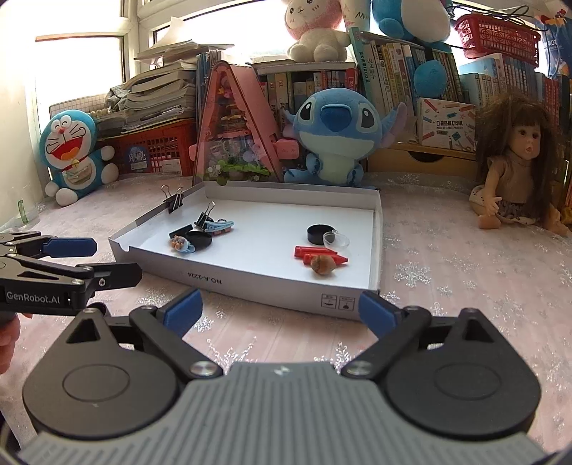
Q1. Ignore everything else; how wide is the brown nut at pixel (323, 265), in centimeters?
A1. approx. 2 cm

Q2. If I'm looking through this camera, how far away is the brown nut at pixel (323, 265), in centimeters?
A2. approx. 25 cm

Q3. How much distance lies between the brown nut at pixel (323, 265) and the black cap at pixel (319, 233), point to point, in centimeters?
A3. approx. 7 cm

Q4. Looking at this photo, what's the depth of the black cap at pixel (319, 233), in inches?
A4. approx. 12 in

